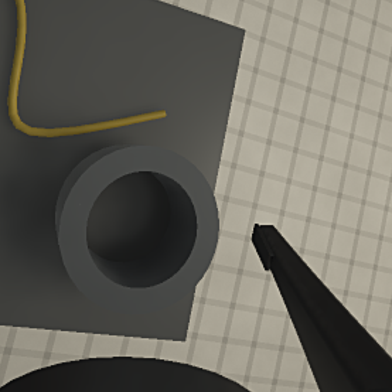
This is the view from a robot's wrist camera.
pixel column 221, row 296 camera range	32.0 cm
true distance pixel column 51, row 280 to pixel column 116, row 347	7.6 cm
viewer distance to pixel column 51, row 280	25.1 cm
depth at pixel column 90, row 88	23.9 cm
measured distance pixel column 12, row 20 to pixel column 90, row 88	7.6 cm
pixel column 232, row 52 to pixel column 256, row 325 dist	23.8 cm
